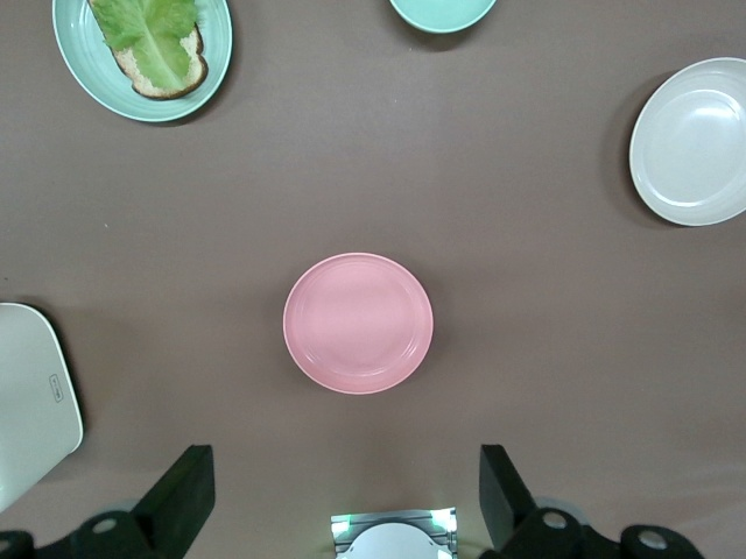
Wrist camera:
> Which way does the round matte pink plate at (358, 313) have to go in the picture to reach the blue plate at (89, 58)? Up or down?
Up.
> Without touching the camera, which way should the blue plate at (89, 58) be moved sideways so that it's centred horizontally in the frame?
Right.
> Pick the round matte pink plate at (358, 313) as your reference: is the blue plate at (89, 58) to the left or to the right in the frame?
Left.
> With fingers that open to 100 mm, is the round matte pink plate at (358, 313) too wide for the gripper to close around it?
Yes.
